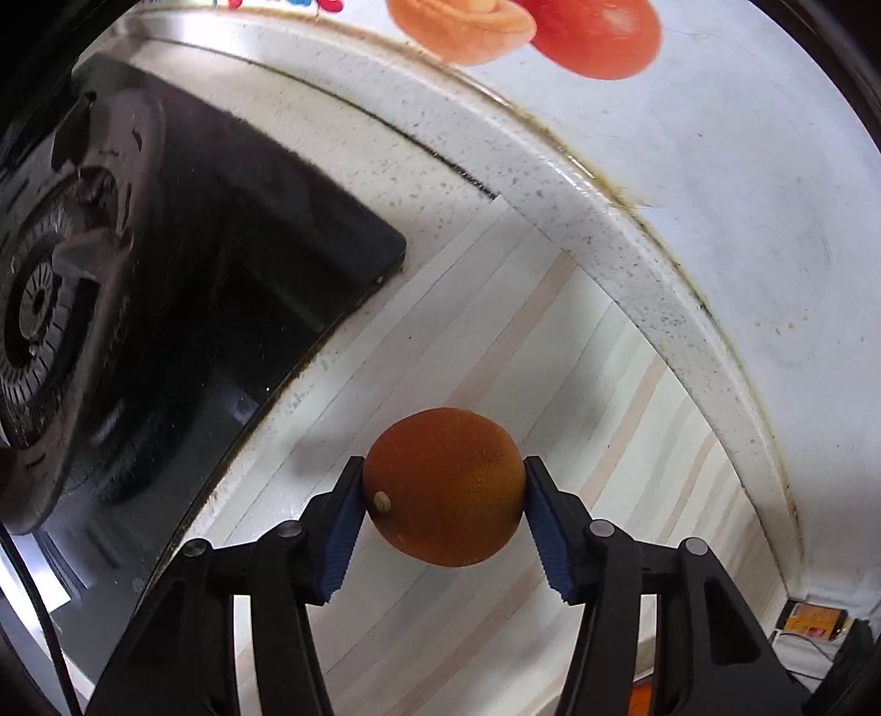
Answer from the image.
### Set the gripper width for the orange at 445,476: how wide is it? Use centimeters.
Best guess: 5.2 cm.

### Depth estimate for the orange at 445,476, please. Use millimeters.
Roughly 96 mm.

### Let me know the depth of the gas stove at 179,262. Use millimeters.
Close to 122 mm.

